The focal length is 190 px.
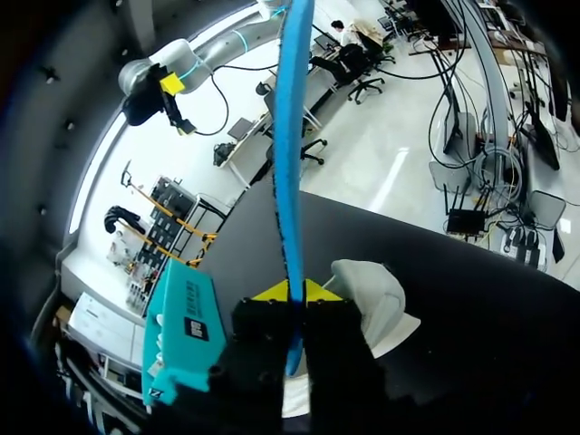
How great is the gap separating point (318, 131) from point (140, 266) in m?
3.838

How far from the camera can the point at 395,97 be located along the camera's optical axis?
182.0 cm

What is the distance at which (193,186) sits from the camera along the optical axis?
2.737m

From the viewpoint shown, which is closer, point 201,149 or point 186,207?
point 186,207

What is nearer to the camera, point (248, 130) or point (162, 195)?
point (162, 195)

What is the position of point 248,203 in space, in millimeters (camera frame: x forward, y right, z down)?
(717, -174, -38)

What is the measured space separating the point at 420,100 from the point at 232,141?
2.718 metres

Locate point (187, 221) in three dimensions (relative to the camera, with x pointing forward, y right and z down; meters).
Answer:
(2.355, -1.485, 0.115)

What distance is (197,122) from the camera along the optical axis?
2494 mm

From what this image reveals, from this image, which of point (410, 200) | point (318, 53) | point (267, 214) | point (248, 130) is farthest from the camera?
point (318, 53)

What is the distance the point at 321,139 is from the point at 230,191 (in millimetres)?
1695

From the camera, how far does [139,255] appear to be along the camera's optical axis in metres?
2.163

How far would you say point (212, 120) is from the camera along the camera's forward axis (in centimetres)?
260.3

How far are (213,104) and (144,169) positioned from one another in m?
1.519

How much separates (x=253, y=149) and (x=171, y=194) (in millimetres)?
1486

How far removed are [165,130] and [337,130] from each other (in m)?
2.601

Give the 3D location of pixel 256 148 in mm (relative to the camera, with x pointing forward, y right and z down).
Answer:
(2997, -632, -1078)

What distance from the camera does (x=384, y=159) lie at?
1442 mm

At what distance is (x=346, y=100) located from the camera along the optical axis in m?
2.760

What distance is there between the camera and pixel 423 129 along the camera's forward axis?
1256 millimetres

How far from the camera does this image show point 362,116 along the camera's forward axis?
209.1 centimetres

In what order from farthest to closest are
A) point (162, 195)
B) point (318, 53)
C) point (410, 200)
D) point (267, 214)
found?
1. point (318, 53)
2. point (162, 195)
3. point (410, 200)
4. point (267, 214)
